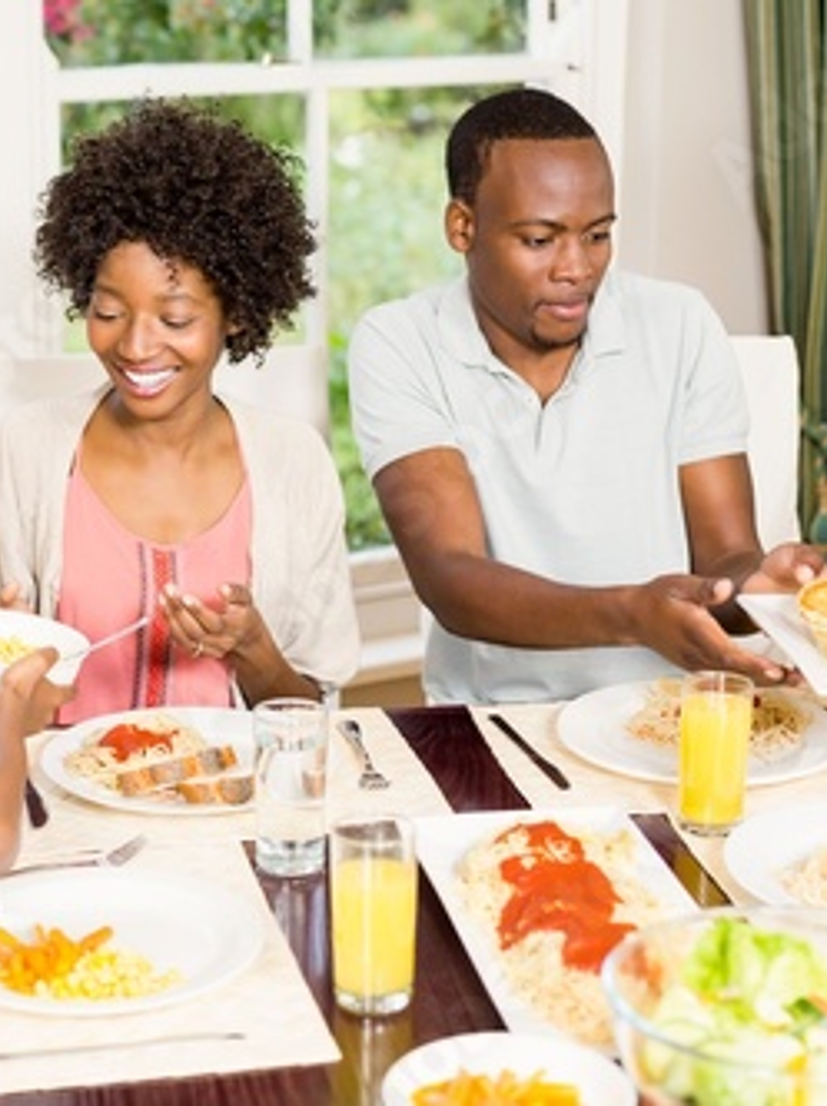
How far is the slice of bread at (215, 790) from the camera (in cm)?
194.6
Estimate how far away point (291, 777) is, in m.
1.79
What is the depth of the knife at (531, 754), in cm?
205.5
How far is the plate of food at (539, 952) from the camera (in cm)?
168.6
